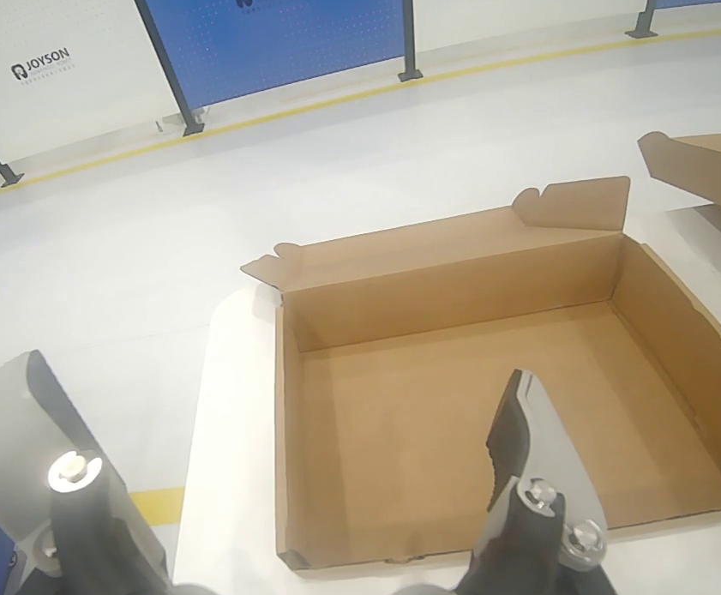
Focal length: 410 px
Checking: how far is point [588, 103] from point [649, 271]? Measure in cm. 239.7 centimetres
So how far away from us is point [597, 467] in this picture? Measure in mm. Somewhere near 299 millimetres.
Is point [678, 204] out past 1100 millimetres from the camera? yes
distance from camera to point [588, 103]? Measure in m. Roughly 2.342 metres from the viewpoint.
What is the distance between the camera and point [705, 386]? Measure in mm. 307 millimetres, roughly.
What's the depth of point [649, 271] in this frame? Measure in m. 0.360 metres or so.
